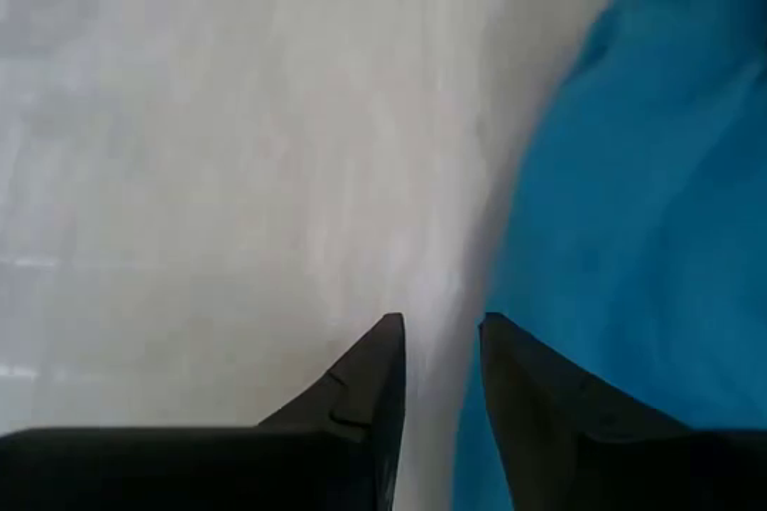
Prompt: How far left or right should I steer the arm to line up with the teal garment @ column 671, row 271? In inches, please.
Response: 3.5 in right.

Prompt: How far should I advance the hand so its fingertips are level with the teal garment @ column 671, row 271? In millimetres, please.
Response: Close to 58 mm.

